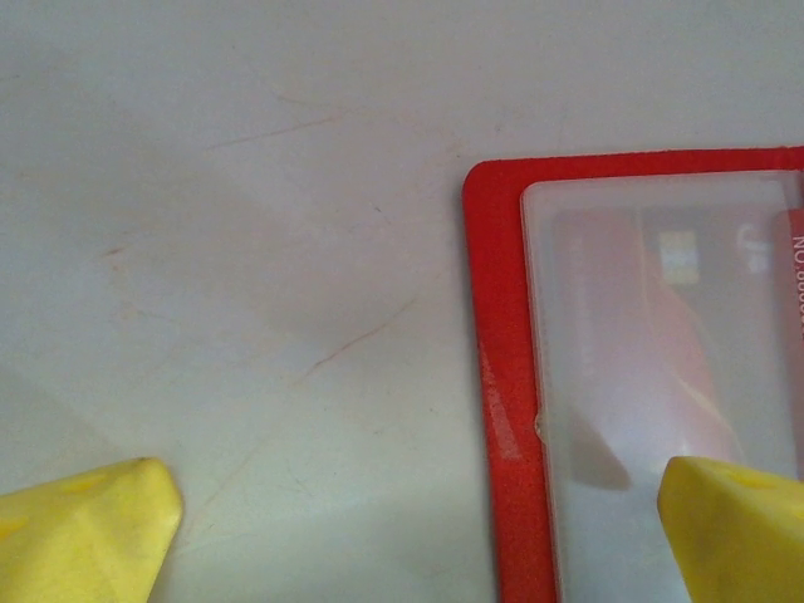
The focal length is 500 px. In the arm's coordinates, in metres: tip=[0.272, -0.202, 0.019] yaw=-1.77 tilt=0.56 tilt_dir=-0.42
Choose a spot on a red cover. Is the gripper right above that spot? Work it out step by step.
Red cover: at (495, 185)
Spot straight below the gripper: (407, 478)
Error right in the picture ≈ 0.019 m
Error up in the picture ≈ 0.060 m
Picture right, in the arm's axes = (cos(yaw), sin(yaw)) = (cos(-1.77), sin(-1.77)) = (-0.198, -0.980)
Picture up, in the arm's axes = (-sin(yaw), cos(yaw)) = (0.980, -0.198)
Move = error right × picture right + error up × picture up = 0.019 × (-0.198, -0.980) + 0.060 × (0.980, -0.198) = (0.055, -0.030) m
Goal = tip + move = (0.272, -0.202) + (0.055, -0.030) = (0.327, -0.232) m
Distance to move = √(0.055² + (-0.030)²) = 0.063 m
Lined up (within 0.02 m)? 0.063 ≥ 0.02, so no
